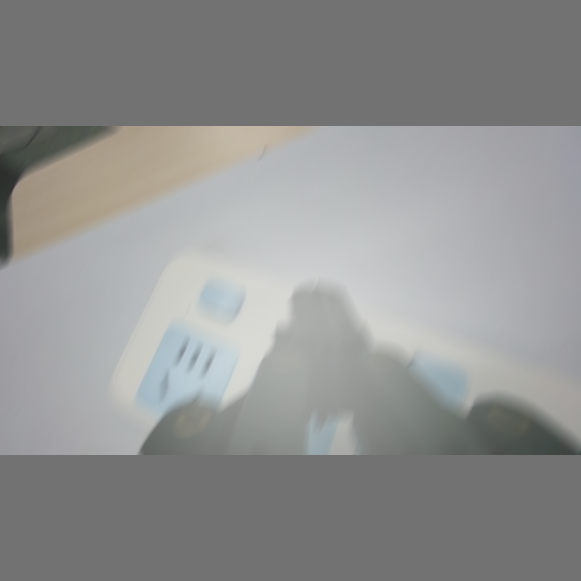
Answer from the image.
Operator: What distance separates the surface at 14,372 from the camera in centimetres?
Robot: 16.2
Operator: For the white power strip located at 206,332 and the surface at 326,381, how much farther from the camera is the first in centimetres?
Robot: 3.9
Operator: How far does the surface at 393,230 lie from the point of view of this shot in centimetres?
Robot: 14.8
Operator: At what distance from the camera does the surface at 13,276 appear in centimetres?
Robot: 18.1
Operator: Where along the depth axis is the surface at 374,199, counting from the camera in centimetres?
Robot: 15.5
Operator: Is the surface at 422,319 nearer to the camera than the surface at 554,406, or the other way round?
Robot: surface at 554,406
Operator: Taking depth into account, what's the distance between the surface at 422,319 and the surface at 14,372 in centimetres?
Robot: 21.5
